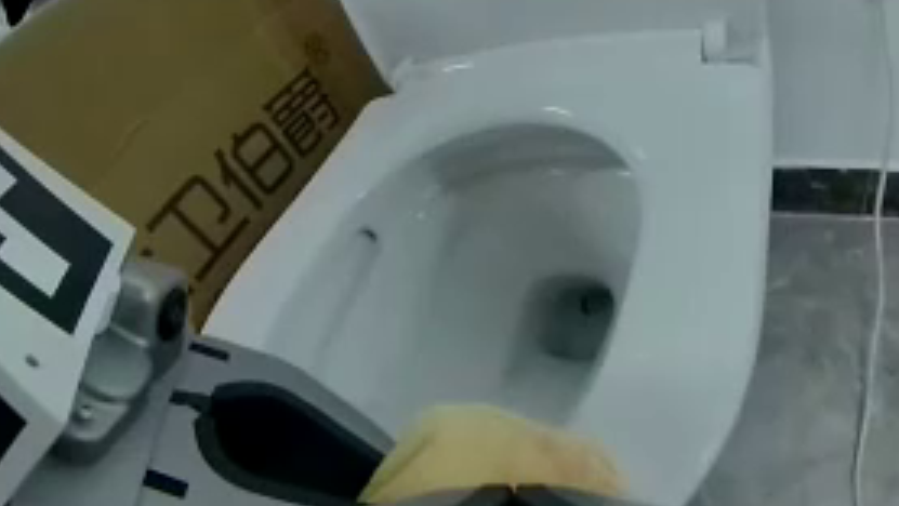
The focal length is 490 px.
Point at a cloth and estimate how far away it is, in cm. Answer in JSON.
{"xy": [481, 452], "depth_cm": 15.8}
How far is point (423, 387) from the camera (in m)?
0.43
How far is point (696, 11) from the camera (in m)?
0.33
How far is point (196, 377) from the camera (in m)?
0.15
